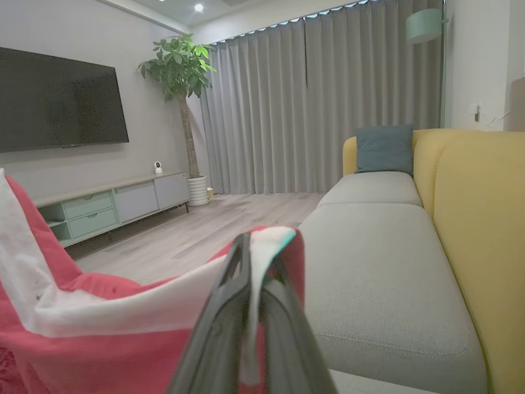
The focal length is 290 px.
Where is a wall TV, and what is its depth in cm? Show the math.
Location: (46, 103)
Endpoints: (41, 54), (48, 148)
Size in the image = sqrt((48 - 41)**2 + (148 - 54)**2) = 94 px
True size ~ 73.0 cm
Depth = focal length * true size / size in the image = 290 * 73.0 / 94 = 225.2 cm
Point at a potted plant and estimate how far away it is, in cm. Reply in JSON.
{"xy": [180, 73], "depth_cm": 325.9}
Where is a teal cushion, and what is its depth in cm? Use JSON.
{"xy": [384, 149], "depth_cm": 248.5}
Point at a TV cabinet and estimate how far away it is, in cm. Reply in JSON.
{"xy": [121, 204], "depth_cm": 257.6}
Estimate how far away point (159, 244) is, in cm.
240.8
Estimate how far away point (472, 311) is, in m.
0.64
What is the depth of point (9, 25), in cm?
202.8
